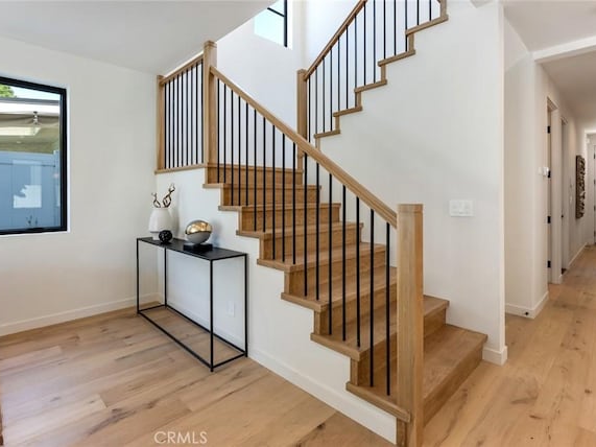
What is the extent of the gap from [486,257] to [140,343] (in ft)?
8.76

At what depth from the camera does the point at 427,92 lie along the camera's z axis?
266cm

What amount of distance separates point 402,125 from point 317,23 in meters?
2.97

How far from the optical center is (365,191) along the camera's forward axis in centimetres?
171

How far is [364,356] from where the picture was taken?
181 centimetres

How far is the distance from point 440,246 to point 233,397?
6.02ft

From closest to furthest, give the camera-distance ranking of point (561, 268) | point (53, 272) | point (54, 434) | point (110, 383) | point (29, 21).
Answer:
1. point (54, 434)
2. point (110, 383)
3. point (29, 21)
4. point (53, 272)
5. point (561, 268)

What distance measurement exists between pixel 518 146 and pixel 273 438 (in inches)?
132

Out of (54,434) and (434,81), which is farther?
(434,81)

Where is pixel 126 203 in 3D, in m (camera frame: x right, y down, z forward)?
(-1.74, -0.21, 3.41)

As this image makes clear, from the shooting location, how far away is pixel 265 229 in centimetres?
251

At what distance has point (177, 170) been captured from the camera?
3.25 metres

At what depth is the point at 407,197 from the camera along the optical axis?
282 centimetres

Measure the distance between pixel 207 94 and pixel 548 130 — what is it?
4014 mm

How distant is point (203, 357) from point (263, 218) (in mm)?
1079

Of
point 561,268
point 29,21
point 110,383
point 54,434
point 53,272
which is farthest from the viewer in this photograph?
point 561,268

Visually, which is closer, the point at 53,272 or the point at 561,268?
the point at 53,272

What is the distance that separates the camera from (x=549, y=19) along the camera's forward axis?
2589mm

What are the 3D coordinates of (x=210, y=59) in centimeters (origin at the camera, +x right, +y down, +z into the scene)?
(-76, -142, 292)

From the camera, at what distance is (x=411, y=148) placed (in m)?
2.77

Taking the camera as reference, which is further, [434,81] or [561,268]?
[561,268]

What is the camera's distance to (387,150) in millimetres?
2928

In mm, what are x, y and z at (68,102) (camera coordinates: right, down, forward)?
(-2061, -1080, 3009)
